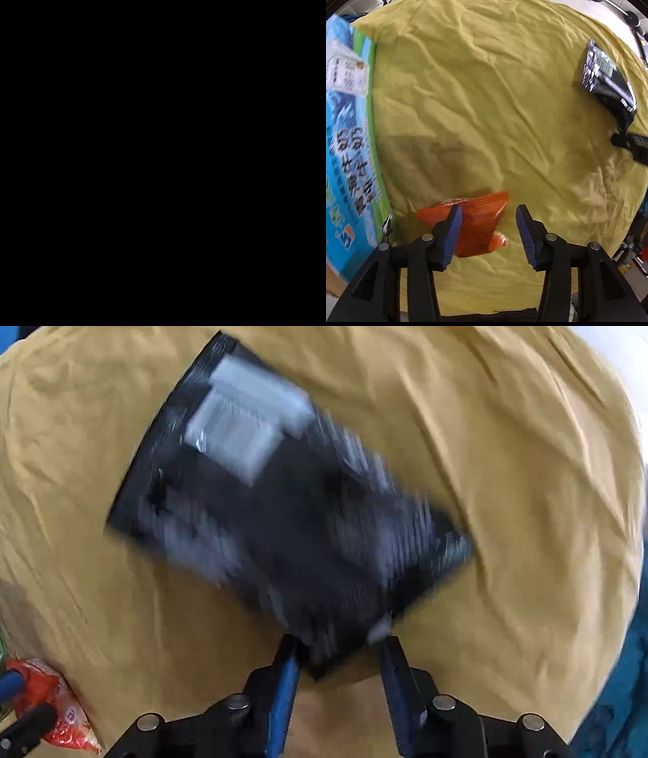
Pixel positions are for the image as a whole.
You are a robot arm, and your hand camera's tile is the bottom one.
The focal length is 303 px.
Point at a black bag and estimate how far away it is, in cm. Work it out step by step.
Location: (288, 513)
Endpoints: (233, 588), (352, 432)
Size in the image = √((352 − 233)² + (588 − 432)²) = 196 px
Actual size ≈ 6.3 cm
Depth = focal length × actual size ÷ size in the image = 303 × 6.3 ÷ 196 = 9.7 cm
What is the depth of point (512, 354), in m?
0.08
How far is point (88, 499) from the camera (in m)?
0.10
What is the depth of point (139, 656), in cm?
11.8
